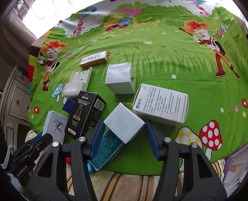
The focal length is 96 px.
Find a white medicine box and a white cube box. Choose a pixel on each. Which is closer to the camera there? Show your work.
White medicine box: pixel (161, 103), depth ≈ 11.0 cm
White cube box: pixel (119, 79), depth ≈ 13.9 cm
Comparison: 11.0 < 13.9
Answer: white medicine box
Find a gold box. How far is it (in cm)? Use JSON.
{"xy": [93, 59], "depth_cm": 22.0}
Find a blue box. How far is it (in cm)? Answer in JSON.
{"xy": [68, 105], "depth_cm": 17.0}
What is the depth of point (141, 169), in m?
0.113
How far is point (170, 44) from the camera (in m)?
0.200
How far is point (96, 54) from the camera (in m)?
0.228
